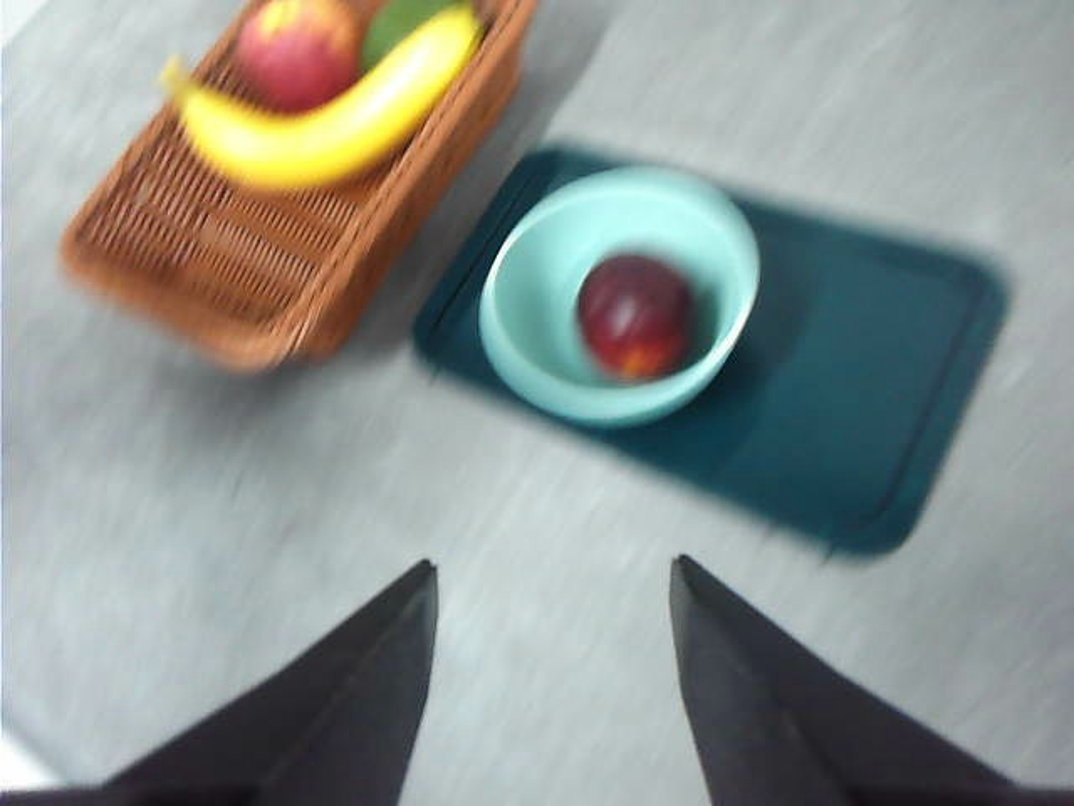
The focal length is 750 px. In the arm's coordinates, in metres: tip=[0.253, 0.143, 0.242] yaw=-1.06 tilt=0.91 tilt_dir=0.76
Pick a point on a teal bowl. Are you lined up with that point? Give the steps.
Teal bowl: pixel (541, 299)
Spot straight below the gripper: (709, 723)
Gap right in the picture ≈ -0.060 m
Gap up in the picture ≈ 0.192 m
Picture right, in the arm's axes = (cos(yaw), sin(yaw)) = (cos(-1.06), sin(-1.06)) = (0.489, -0.872)
Picture up, in the arm's axes = (-sin(yaw), cos(yaw)) = (0.872, 0.489)
Move = gap right · picture right + gap up · picture up = -0.060 · (0.489, -0.872) + 0.192 · (0.872, 0.489) = (0.138, 0.146) m
Target = tip + move = (0.253, 0.143) + (0.138, 0.146) = (0.391, 0.289) m
Length of the move = √(0.138² + 0.146²) = 0.201 m
Lined up (within 0.02 m)? 0.201 ≥ 0.02, so no
